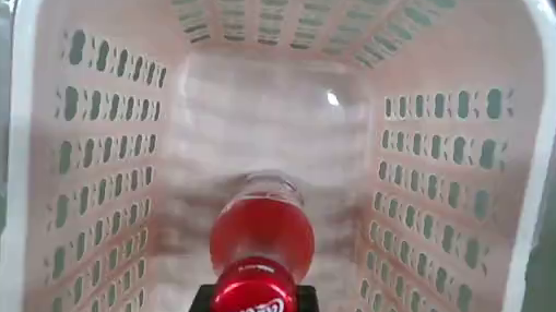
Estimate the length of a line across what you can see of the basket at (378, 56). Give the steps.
True size ≈ 19.6 cm
Opposite edges: (6, 136), (555, 155)
Apparent size = √((555 − 6)² + (155 − 136)²) = 549 px
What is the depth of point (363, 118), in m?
0.315
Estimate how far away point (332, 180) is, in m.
0.321
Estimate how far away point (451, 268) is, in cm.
20.2
